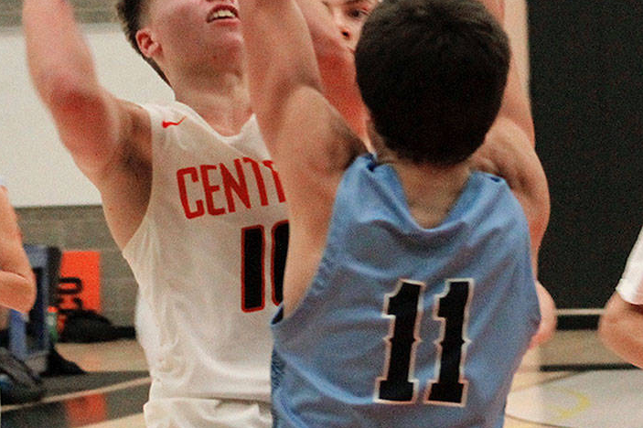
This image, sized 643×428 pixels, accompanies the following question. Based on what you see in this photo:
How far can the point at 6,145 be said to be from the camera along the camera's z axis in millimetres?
26323

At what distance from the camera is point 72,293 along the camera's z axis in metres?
26.2

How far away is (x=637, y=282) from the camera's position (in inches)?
254

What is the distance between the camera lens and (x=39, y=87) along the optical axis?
4871 mm

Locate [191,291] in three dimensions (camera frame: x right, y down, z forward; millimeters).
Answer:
(-231, 138, 5603)

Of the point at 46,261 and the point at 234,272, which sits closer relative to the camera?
the point at 234,272

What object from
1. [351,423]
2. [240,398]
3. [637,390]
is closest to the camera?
[351,423]

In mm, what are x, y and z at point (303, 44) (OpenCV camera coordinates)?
(-25, -233, 4305)

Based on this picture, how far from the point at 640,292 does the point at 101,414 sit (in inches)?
473

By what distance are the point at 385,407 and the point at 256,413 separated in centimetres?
138

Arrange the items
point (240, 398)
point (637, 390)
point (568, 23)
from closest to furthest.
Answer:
point (240, 398)
point (637, 390)
point (568, 23)

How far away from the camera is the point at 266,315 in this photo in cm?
554

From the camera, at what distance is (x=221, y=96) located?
5932 mm

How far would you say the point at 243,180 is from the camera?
5.64 metres

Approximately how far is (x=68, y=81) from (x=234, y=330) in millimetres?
812

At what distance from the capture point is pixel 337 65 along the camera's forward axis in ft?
17.3

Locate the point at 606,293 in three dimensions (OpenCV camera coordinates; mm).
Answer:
(2064, 572, 22723)

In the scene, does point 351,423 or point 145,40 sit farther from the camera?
point 145,40

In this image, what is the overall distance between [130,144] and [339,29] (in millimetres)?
427

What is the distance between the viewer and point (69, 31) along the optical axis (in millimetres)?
4892

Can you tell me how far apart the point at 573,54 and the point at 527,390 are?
4165 mm

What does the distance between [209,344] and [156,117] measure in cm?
45

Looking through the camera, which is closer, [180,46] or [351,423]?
[351,423]
